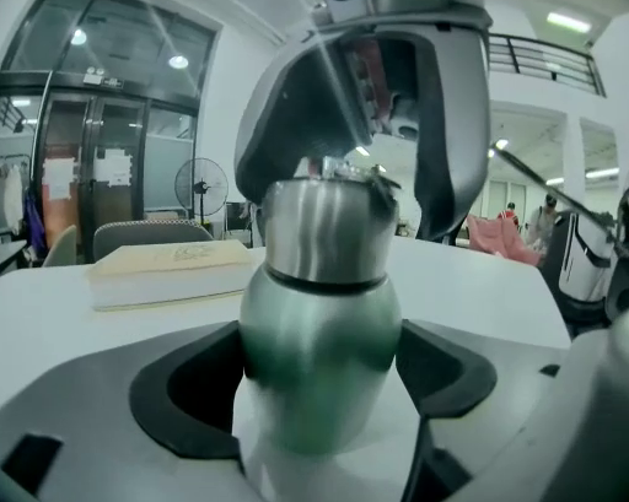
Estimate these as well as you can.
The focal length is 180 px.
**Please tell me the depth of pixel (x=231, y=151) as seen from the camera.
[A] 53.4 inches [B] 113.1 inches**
B

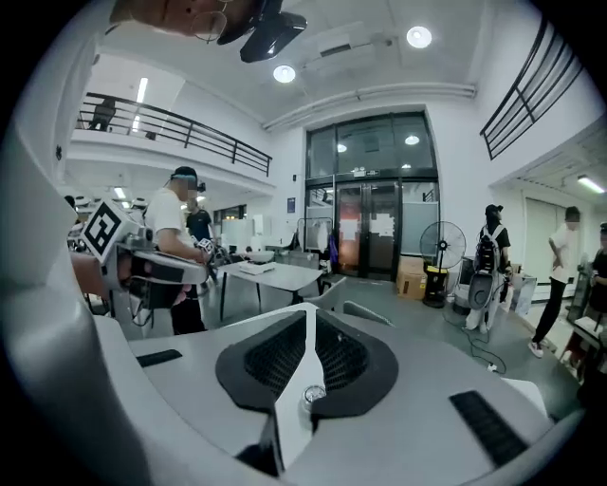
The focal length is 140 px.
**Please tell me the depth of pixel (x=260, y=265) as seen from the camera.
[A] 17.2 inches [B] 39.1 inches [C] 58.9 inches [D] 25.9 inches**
C

